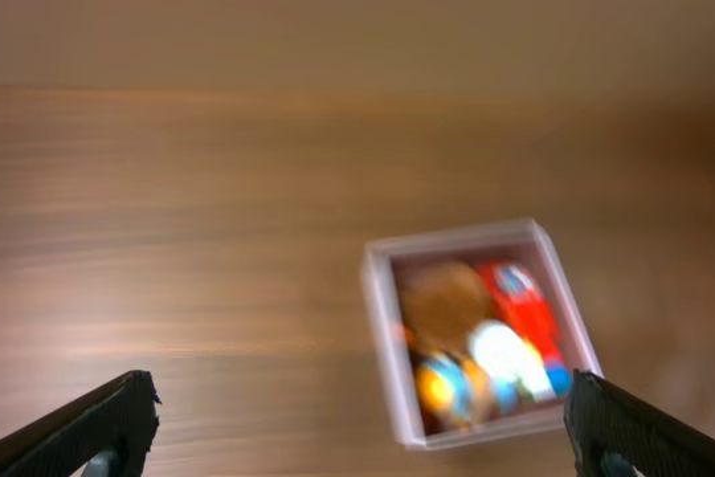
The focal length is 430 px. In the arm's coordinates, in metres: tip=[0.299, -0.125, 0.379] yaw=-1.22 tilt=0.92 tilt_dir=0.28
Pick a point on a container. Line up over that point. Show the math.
Container: at (514, 239)
Spot straight below the gripper: (325, 439)
Gap right in the picture ≈ 0.201 m
Gap up in the picture ≈ 0.204 m
Picture right, in the arm's axes = (cos(yaw), sin(yaw)) = (cos(-1.22), sin(-1.22)) = (0.344, -0.939)
Picture up, in the arm's axes = (-sin(yaw), cos(yaw)) = (0.939, 0.344)
Move = gap right * picture right + gap up * picture up = 0.201 * (0.344, -0.939) + 0.204 * (0.939, 0.344) = (0.261, -0.119) m
Target = tip + move = (0.299, -0.125) + (0.261, -0.119) = (0.560, -0.244) m
Length of the move = sqrt(0.261^2 + (-0.119)^2) = 0.287 m
Already lined up (within 0.02 m)? 0.287 >= 0.02, so no
